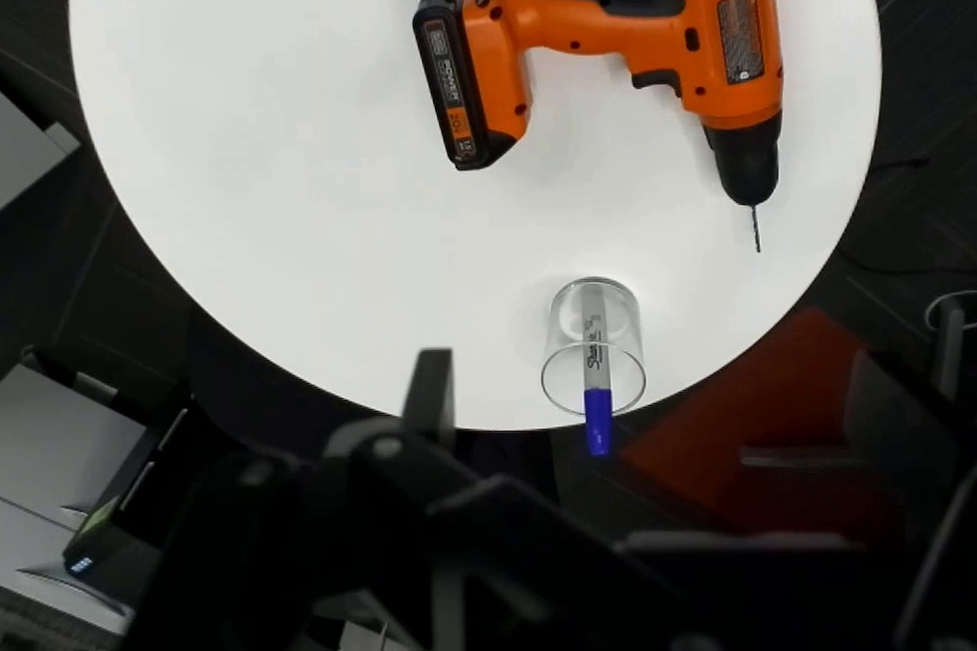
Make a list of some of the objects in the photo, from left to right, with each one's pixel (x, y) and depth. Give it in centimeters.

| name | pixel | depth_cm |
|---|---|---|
| clear glass cup | [594, 334] | 59.3 |
| blue marker | [598, 403] | 57.9 |

